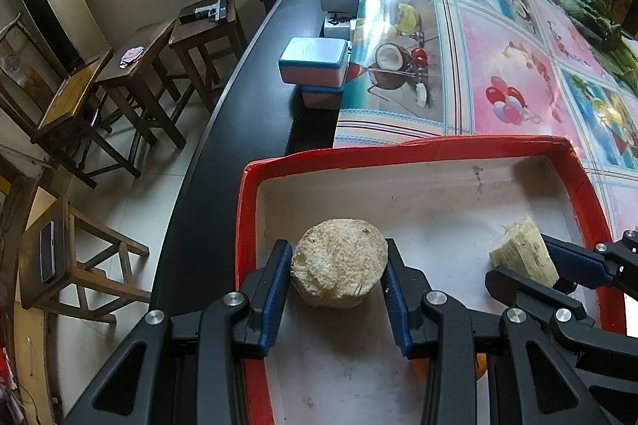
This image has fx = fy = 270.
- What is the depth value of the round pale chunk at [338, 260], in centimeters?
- 9.9 centimeters
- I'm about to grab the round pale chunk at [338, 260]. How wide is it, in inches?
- 1.4 inches
